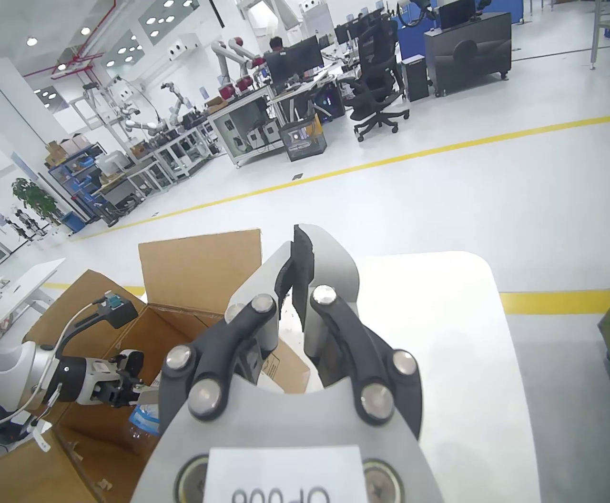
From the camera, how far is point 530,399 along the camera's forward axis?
0.608 metres

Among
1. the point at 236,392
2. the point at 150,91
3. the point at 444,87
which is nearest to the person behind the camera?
the point at 236,392

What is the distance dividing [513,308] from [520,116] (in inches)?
75.43

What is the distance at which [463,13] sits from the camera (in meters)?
2.176

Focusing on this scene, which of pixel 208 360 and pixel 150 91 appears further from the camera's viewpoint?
pixel 150 91

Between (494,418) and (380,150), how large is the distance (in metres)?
2.417

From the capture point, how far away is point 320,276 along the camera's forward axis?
0.096 m

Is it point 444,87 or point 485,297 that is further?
point 444,87

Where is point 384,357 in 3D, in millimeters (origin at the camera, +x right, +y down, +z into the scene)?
(27, 36, 70)

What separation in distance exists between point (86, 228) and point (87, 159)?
4.747 ft

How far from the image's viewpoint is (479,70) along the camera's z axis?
2.403 metres

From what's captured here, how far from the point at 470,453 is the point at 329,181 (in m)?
2.185

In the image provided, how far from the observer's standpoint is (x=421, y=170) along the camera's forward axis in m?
1.752

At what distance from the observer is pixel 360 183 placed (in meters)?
1.982

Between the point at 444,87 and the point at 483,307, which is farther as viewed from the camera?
the point at 444,87

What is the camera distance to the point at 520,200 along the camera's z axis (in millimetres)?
1169

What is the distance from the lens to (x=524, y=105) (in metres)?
1.827

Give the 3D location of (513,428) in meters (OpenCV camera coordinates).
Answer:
(0.240, 0.205, 0.220)

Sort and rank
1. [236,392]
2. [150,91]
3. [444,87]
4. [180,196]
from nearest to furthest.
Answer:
[236,392]
[444,87]
[180,196]
[150,91]

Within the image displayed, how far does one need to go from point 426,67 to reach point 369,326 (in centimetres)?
356.2

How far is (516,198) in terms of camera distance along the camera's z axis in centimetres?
118.9

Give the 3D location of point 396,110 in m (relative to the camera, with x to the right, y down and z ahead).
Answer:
(1.231, -1.652, 2.740)

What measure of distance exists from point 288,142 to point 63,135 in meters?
4.920
